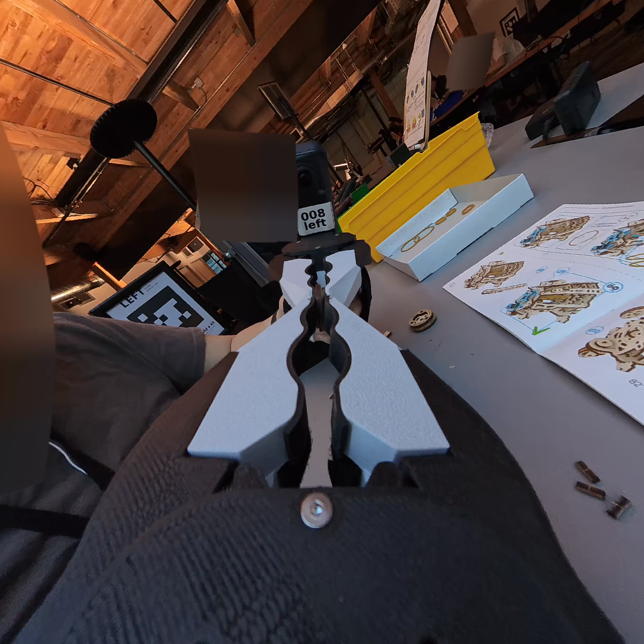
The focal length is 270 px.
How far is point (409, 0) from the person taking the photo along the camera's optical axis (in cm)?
463.6

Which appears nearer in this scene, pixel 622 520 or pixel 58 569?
pixel 622 520

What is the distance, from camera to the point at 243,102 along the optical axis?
4.321 metres

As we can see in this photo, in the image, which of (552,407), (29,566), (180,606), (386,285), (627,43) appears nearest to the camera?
(180,606)

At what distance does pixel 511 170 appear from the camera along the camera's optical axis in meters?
0.448

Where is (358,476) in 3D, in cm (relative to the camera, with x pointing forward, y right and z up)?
(19.3, 2.6, -11.0)

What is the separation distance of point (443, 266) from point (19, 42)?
4026 mm

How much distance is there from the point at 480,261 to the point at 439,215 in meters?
0.243

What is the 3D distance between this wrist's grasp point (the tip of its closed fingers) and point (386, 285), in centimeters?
30.6

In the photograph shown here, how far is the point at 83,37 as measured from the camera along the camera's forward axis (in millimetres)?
2323

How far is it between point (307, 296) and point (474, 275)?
8.41 inches

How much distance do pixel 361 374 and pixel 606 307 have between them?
18.5 cm

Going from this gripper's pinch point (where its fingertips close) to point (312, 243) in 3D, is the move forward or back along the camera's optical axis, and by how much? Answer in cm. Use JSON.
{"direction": "forward", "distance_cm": 10.9}

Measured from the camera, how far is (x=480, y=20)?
3755 millimetres

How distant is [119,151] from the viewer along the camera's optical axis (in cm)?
161.7

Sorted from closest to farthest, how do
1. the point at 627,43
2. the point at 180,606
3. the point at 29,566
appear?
the point at 180,606, the point at 29,566, the point at 627,43

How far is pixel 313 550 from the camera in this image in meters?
0.045

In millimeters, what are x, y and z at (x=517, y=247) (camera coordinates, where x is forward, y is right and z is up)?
(276, 200, 76)

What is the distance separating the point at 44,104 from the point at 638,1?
16.226ft

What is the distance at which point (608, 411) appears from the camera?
5.18 inches

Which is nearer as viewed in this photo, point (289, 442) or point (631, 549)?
point (289, 442)

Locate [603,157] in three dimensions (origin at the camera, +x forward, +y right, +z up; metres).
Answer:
(0.295, 0.308, 0.179)

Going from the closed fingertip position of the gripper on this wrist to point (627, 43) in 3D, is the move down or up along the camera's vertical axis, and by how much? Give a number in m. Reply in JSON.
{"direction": "up", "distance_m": 2.745}

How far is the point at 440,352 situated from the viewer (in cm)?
23.9

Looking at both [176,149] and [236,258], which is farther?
[176,149]

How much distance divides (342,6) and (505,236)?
217.63 inches

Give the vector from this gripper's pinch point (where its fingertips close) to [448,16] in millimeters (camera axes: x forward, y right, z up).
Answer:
(3645, 1786, 4276)
